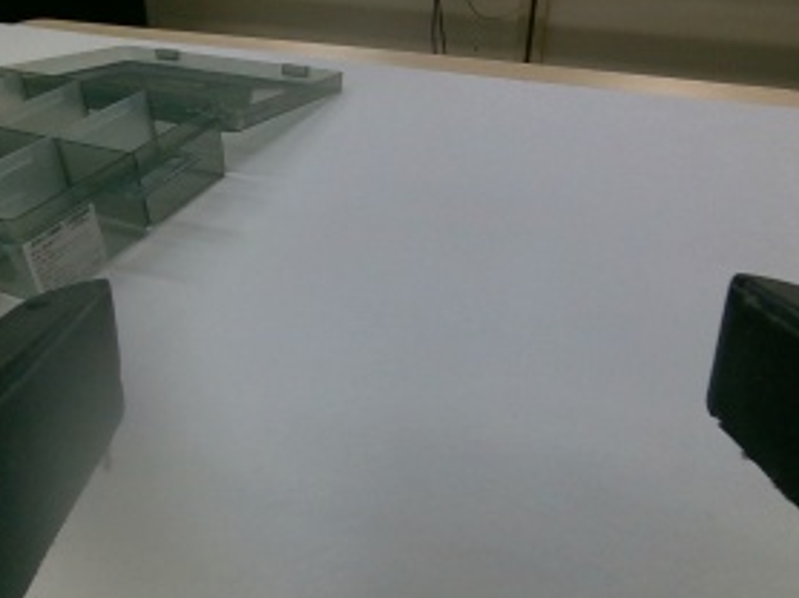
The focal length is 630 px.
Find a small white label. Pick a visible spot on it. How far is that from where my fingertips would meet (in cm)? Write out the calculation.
Where the fingertips would meet: pixel (407, 297), depth ≈ 11.2 cm
Small white label: pixel (64, 254), depth ≈ 24.3 cm
Forward = object depth - fingertip depth = 24.3 - 11.2 = 13.1 cm
Right of the fingertips ≈ -12.3 cm
Down from the fingertips ≈ -0.9 cm
Total distance = √(forward² + right² + down²) = √(13.1² + (-12.3)² + (-0.9)²) = 18.0 cm
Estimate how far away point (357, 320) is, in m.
0.234
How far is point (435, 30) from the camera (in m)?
1.544
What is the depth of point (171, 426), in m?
0.196
